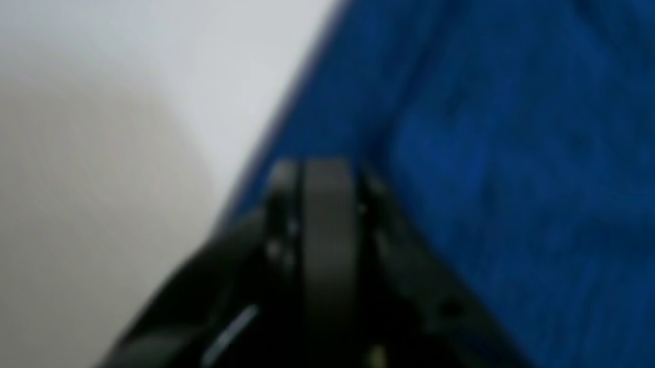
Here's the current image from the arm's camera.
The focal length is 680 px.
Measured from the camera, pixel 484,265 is 0.14 m away.
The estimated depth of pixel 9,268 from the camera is 0.15 m.
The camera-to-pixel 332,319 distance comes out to 0.09 m.
